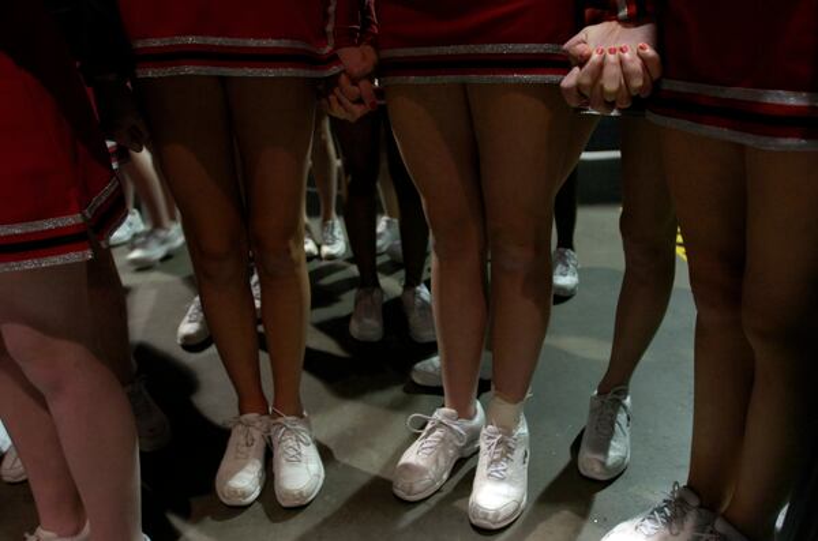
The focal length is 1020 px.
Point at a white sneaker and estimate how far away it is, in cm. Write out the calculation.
Pixel: (501, 477)
Endpoints: (490, 529), (522, 416)
Span in the image = sqrt((522 - 490)^2 + (529 - 416)^2) = 117 px
Real span ≈ 20.0 cm
Depth = focal length * real span / span in the image = 1020 * 20.0 / 117 = 174.4 cm
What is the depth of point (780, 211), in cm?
126.4
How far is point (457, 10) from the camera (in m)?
1.483
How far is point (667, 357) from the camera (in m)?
2.165
